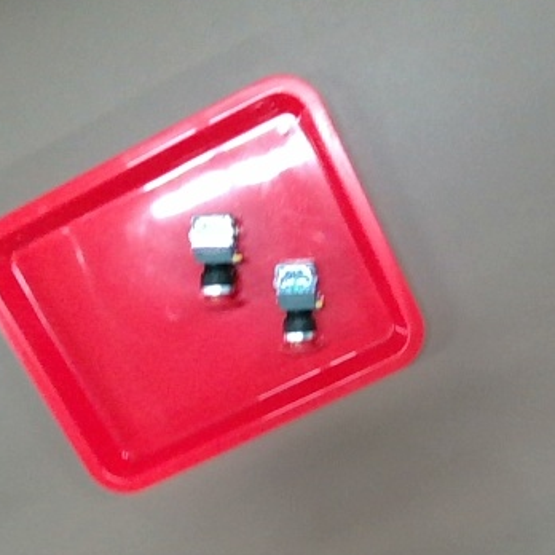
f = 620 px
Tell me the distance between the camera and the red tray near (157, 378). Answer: 57 centimetres
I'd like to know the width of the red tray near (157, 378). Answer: 33 centimetres
